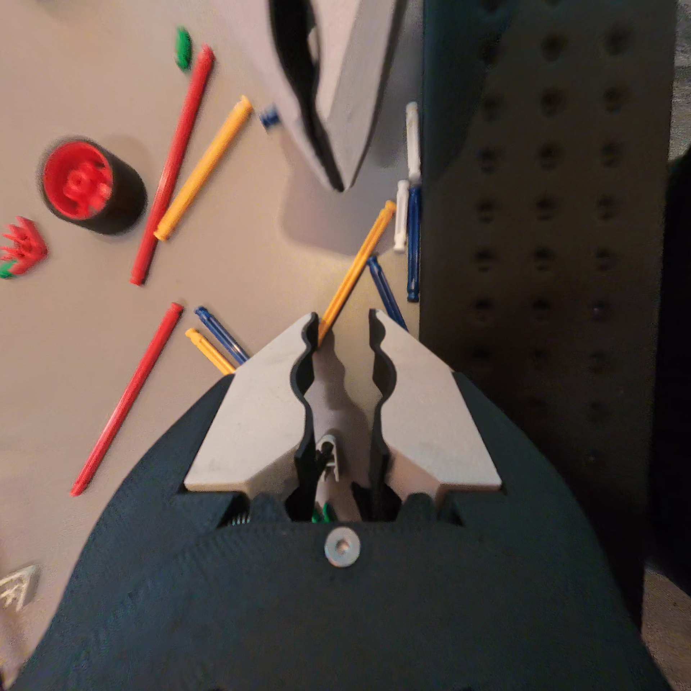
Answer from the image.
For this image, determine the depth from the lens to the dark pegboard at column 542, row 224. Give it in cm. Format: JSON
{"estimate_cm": 12.3}
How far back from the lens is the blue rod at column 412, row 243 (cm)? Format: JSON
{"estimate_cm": 14.5}
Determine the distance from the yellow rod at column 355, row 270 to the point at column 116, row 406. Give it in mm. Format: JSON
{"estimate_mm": 156}
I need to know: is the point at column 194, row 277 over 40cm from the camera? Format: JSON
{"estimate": false}
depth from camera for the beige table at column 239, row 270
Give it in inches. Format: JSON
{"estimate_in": 6.3}
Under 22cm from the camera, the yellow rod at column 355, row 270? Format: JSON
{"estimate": true}
